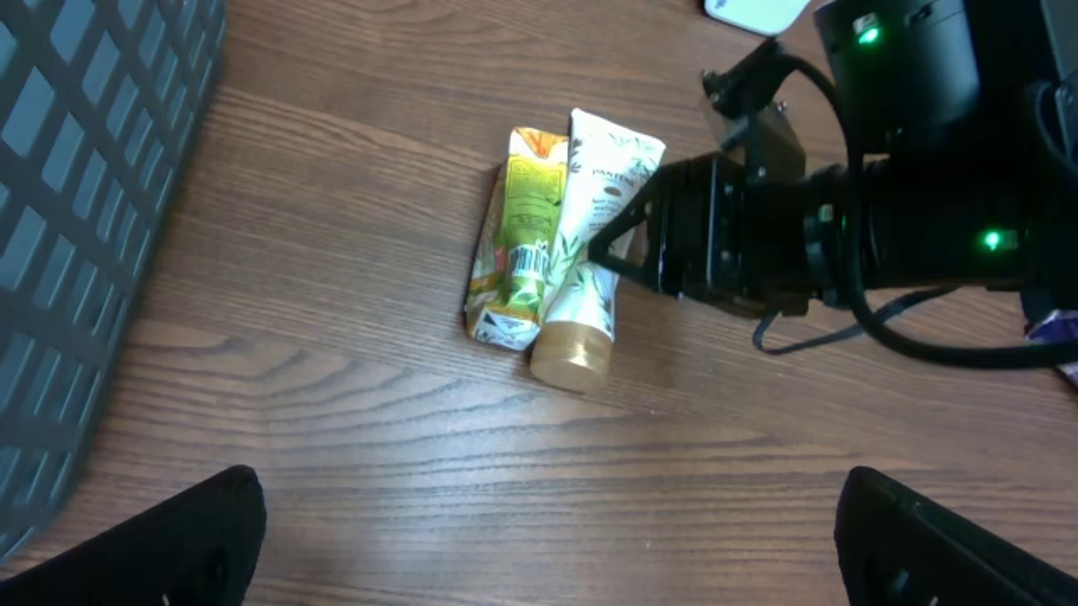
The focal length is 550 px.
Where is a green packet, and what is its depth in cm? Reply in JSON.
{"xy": [511, 268], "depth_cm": 31.1}
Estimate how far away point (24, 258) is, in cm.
18.0
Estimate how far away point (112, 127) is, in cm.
21.5
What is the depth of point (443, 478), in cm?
32.3
